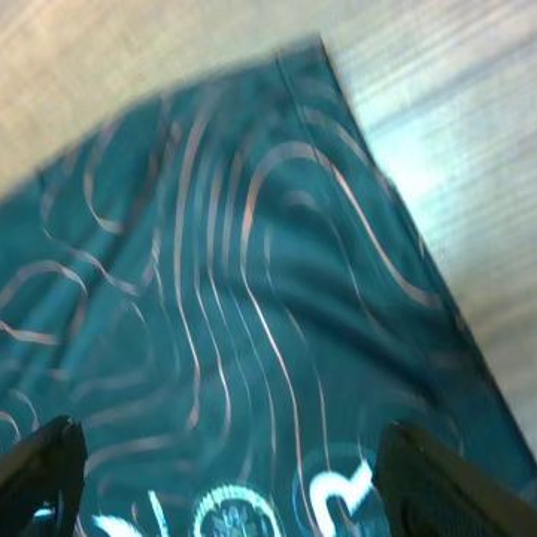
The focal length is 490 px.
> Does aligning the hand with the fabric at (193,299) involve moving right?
Nope.
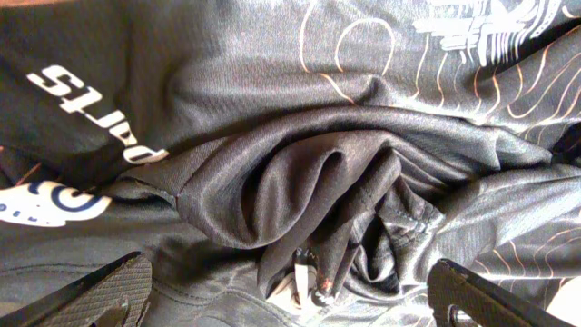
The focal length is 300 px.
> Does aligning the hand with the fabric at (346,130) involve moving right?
Yep.
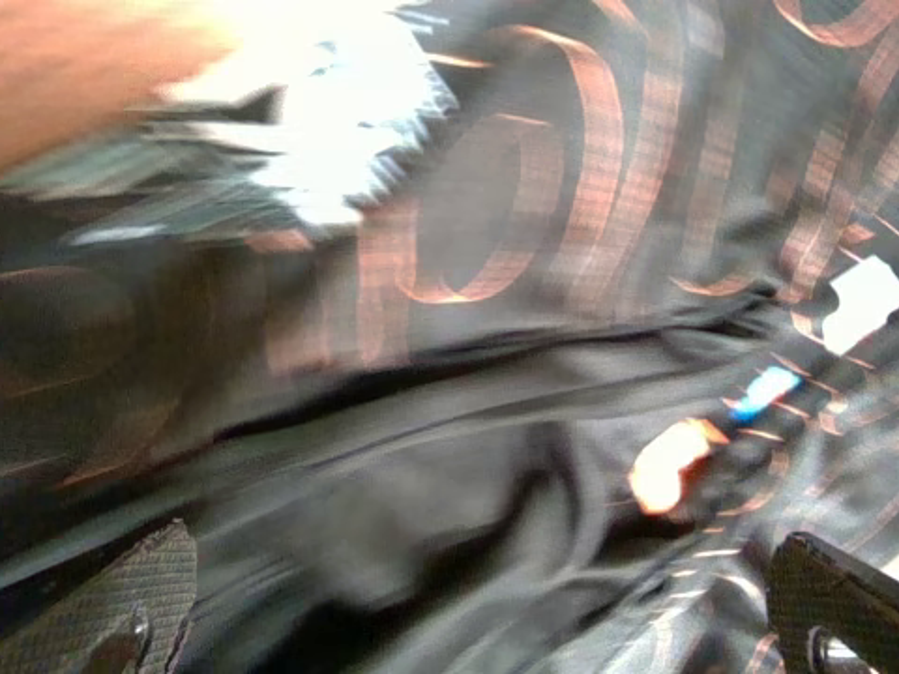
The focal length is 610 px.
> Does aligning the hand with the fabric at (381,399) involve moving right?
Nope.
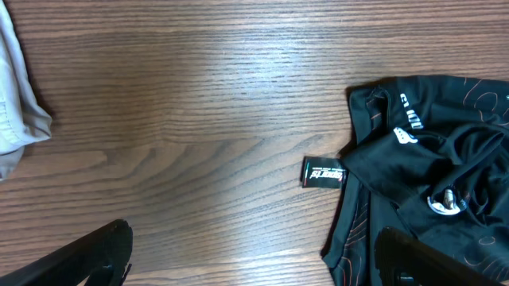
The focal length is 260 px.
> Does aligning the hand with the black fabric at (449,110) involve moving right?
Yep.
